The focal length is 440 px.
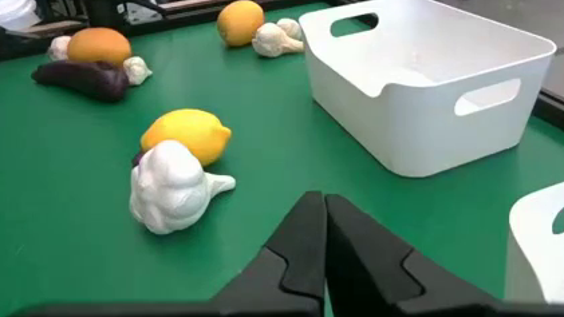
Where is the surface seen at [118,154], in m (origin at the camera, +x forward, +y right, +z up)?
(0.386, -0.145, 0.004)

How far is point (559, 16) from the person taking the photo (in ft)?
9.070

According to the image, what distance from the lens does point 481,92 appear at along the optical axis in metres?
0.363

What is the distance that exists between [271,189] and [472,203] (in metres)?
0.141

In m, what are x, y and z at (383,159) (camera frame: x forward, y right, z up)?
(0.336, 0.079, -0.001)

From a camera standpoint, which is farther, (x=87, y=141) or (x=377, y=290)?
(x=87, y=141)

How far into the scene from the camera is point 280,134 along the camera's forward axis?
1.289ft

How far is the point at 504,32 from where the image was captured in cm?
34.5

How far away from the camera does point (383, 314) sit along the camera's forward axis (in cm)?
6.3

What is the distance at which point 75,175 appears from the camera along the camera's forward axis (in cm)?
36.3

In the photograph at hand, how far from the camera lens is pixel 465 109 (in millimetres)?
363

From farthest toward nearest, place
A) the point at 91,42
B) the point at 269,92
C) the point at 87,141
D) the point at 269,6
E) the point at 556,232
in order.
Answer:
the point at 269,6, the point at 91,42, the point at 269,92, the point at 87,141, the point at 556,232

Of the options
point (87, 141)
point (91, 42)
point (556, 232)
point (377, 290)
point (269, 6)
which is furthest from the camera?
point (269, 6)

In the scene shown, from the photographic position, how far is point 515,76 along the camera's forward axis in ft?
0.950

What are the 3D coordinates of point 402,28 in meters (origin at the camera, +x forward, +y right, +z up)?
(0.453, 0.128, 0.138)

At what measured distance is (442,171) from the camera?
1.072ft

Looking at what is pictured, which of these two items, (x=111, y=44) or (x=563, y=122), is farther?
(x=111, y=44)

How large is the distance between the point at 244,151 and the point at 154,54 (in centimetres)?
30.0

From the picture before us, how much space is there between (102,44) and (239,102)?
0.654ft

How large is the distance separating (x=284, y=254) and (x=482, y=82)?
0.252m

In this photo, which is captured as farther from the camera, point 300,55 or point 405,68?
point 300,55

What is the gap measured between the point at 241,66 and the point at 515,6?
123.82 inches

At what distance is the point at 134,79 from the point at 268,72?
0.156 meters
